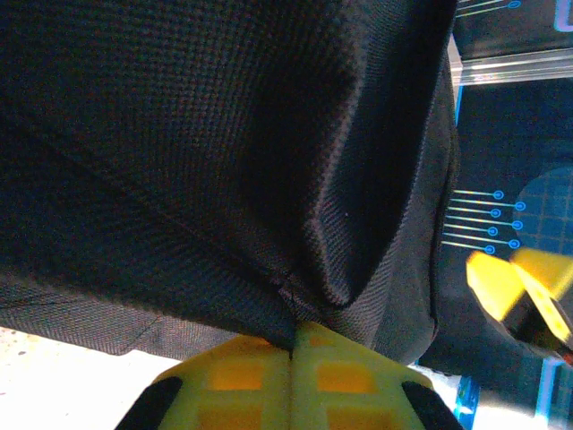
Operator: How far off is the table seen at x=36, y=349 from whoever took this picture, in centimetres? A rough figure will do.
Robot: 14cm
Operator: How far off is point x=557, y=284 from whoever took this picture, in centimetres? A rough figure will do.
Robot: 24cm
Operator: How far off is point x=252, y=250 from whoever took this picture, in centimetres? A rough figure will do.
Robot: 8cm
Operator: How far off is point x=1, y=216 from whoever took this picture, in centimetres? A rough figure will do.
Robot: 4cm
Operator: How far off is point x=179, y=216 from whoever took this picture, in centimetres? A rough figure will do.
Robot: 7cm
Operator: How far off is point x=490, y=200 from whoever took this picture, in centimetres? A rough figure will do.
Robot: 70cm
